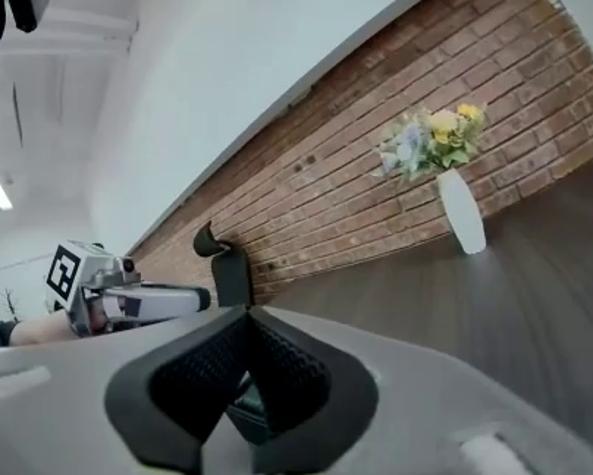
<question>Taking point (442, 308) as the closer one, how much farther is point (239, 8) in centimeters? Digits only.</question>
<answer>17.1</answer>
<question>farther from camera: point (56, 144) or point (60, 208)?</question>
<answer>point (60, 208)</answer>
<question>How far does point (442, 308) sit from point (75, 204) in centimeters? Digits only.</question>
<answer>478.9</answer>
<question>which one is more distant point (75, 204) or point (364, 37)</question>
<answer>point (75, 204)</answer>
